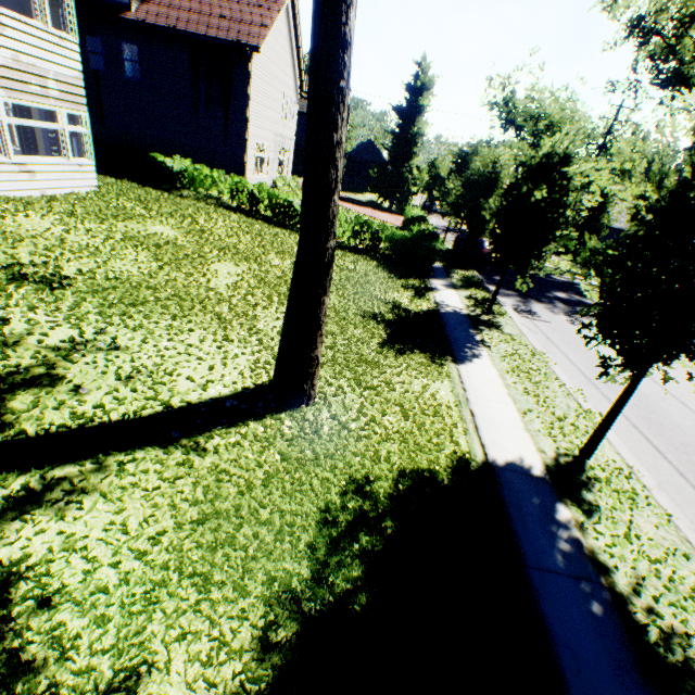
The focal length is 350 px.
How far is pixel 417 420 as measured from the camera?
6.96 metres

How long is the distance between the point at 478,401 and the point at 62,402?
7.66 metres

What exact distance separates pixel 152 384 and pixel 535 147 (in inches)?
1874

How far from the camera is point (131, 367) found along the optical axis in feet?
18.5

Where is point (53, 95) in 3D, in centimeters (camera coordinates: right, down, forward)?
(-911, -783, 1077)

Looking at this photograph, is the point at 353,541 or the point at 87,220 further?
the point at 87,220

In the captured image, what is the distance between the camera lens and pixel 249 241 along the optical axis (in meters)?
13.3

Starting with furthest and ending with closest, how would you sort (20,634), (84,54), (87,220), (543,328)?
(84,54) → (543,328) → (87,220) → (20,634)

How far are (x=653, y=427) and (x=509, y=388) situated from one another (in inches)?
145

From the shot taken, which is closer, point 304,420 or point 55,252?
point 304,420

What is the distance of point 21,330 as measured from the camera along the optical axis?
5.59 m

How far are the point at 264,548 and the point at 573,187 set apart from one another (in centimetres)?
1334

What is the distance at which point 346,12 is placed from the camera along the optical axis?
153 inches

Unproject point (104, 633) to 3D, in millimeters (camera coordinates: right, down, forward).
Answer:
(-2046, 2412, 2930)

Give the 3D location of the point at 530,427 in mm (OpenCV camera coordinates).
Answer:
(3970, 1732, 7539)

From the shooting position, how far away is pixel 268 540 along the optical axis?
4.00m

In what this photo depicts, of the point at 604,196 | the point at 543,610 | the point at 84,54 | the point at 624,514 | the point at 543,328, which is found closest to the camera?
the point at 543,610

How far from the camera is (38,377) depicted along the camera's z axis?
4895mm

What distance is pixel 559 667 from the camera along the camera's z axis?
12.2 ft

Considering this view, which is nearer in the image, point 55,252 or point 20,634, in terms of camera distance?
point 20,634

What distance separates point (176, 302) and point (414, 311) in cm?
774

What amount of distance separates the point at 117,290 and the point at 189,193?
12.3 m

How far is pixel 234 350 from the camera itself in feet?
23.1
